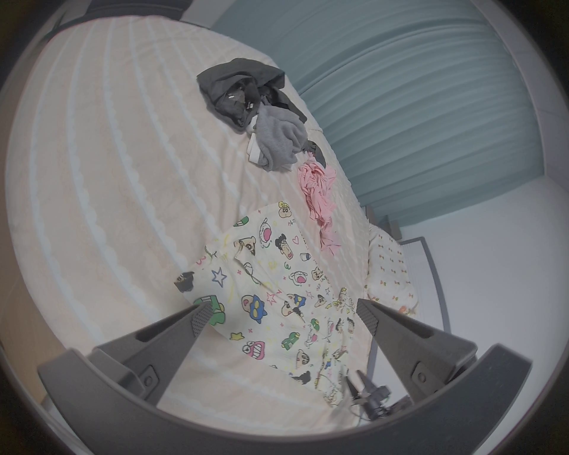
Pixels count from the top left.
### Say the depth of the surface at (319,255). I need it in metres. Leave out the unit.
0.475

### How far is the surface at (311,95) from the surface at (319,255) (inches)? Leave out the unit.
57.4

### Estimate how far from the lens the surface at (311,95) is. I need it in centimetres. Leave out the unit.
112.8

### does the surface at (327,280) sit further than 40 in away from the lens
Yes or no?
no

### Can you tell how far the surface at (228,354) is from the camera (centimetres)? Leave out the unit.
18.9

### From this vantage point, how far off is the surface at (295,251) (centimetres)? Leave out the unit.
38.3

